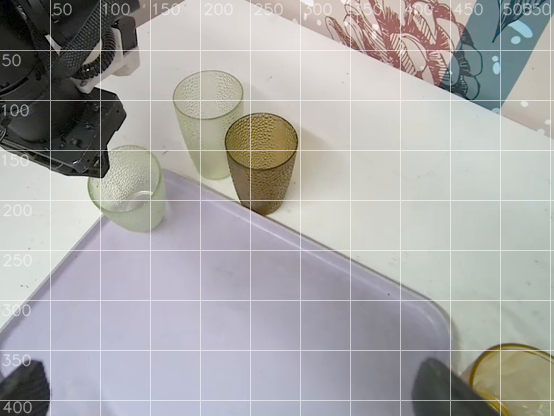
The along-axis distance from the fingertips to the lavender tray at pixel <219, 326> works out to 20.1 cm.
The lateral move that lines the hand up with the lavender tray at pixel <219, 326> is 0.8 cm to the left.
